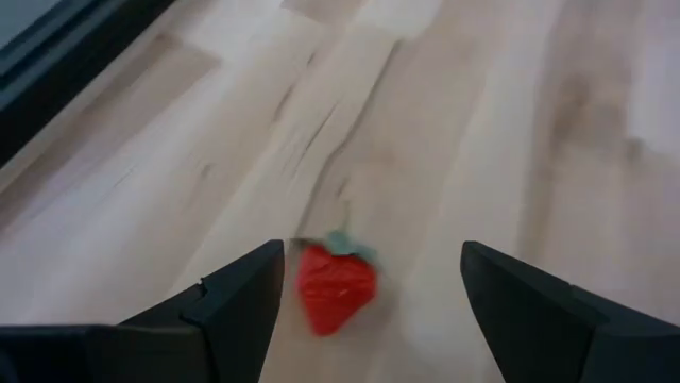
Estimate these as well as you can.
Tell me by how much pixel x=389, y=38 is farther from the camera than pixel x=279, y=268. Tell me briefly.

Something like 11.1 centimeters.

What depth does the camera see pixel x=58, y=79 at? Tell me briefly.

16.3 centimeters.

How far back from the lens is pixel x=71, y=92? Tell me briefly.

Roughly 16.9 centimeters from the viewpoint.

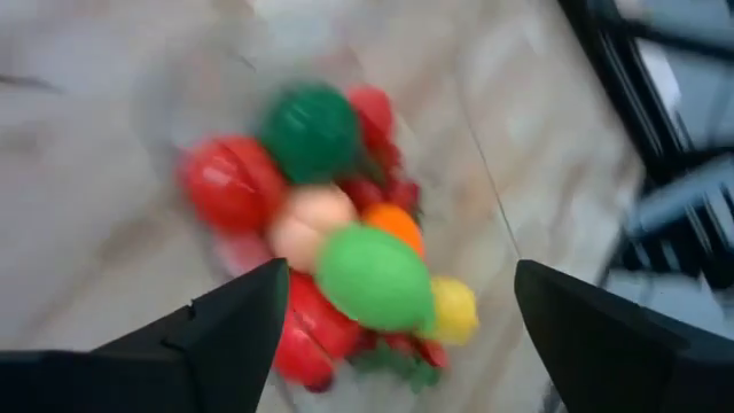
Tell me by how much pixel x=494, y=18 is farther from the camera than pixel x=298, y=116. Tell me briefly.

Something like 17.6 centimeters.

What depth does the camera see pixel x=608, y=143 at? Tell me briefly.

47.1 centimeters.

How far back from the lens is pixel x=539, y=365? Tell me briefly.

Roughly 37.8 centimeters from the viewpoint.

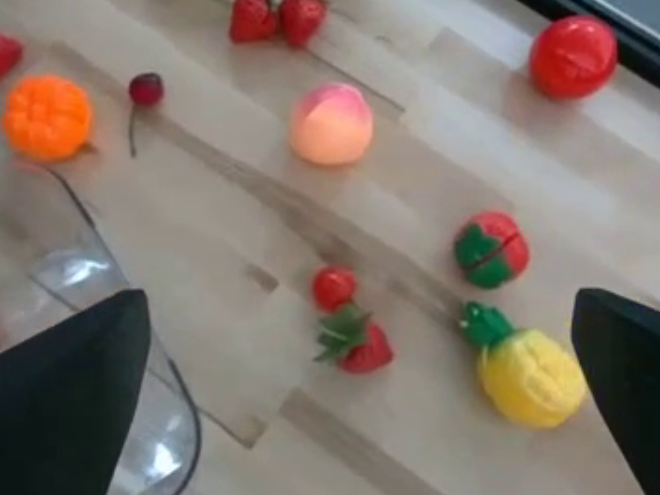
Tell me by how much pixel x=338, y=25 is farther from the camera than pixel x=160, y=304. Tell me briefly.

Something like 5.9 centimeters.

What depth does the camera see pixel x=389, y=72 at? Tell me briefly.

42.0 centimeters.

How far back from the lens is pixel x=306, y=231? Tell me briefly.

Roughly 38.6 centimeters from the viewpoint.

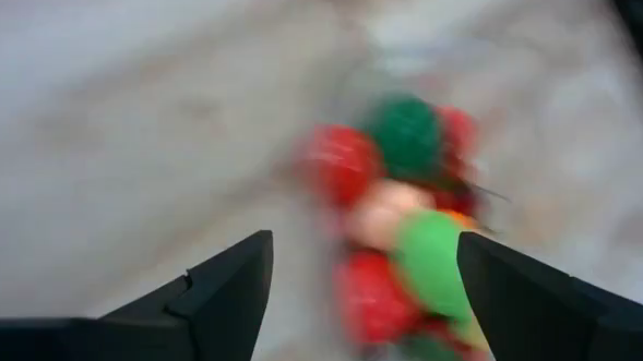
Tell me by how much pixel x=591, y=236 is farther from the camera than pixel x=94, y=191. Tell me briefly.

Something like 15.9 centimeters.

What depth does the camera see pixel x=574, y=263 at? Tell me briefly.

36.8 centimeters.

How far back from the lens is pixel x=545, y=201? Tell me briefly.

Roughly 36.0 centimeters from the viewpoint.

